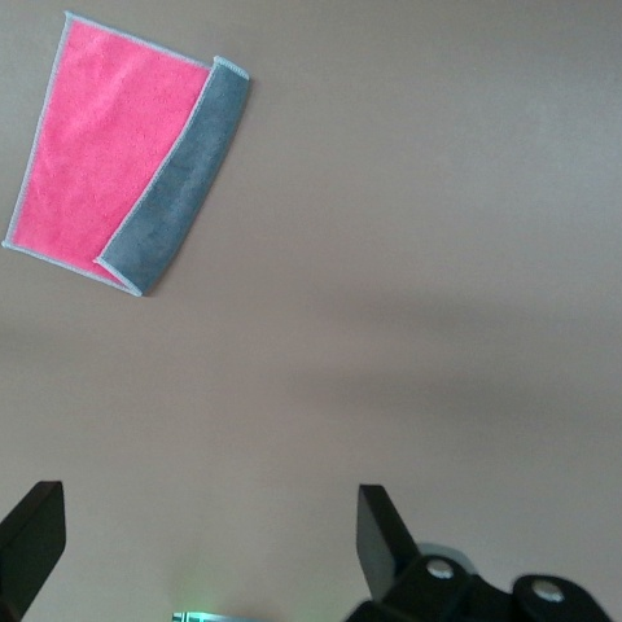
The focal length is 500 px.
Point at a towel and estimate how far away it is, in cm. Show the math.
Location: (138, 122)
Edges: (90, 276), (159, 46)
Size in the image = sqrt((159 - 90)^2 + (276 - 46)^2) = 240 px
Actual size ≈ 24.2 cm
Depth = focal length * actual size / size in the image = 500 * 24.2 / 240 = 50.4 cm
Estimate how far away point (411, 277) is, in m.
0.53
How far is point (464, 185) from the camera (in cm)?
50.6
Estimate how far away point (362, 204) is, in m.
0.51
